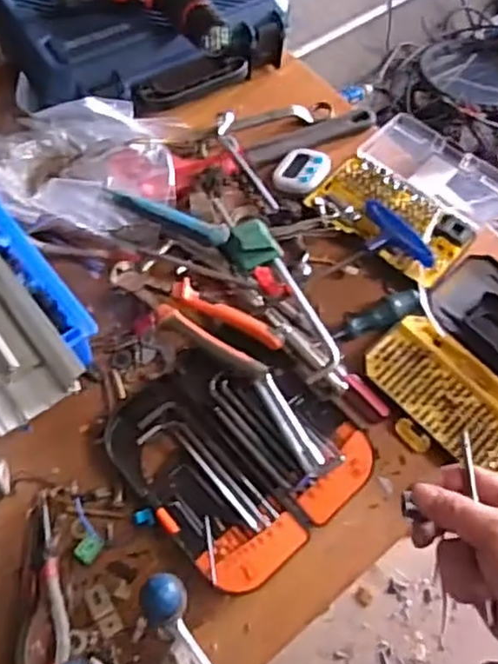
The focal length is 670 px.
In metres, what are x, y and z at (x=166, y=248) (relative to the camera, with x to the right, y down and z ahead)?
(-0.094, -0.096, 0.761)

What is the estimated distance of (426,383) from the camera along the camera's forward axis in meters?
0.70

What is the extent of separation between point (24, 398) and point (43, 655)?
217 mm

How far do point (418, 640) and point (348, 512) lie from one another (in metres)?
0.68

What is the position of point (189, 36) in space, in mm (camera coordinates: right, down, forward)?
(-70, -350, 773)

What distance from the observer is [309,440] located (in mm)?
662

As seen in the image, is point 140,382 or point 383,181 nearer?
point 140,382

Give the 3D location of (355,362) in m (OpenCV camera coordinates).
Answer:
(0.116, 0.033, 0.730)

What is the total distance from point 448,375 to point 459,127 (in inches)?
43.70

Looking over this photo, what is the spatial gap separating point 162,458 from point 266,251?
9.56 inches

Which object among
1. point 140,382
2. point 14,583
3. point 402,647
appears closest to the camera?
point 14,583

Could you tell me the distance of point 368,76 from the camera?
1.76 metres

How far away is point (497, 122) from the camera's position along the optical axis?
65.02 inches

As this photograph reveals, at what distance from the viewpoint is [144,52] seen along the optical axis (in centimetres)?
80.7

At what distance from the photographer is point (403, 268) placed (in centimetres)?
75.7

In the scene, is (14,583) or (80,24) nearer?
(14,583)

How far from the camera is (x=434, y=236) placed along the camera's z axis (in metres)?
0.77

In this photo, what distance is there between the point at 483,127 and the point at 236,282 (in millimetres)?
1175

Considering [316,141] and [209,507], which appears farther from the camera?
[316,141]

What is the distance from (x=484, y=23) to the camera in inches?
73.77

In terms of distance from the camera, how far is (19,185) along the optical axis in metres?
0.76

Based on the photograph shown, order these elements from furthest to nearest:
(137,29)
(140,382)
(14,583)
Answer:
(137,29) → (140,382) → (14,583)

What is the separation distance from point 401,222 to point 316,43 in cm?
115.4
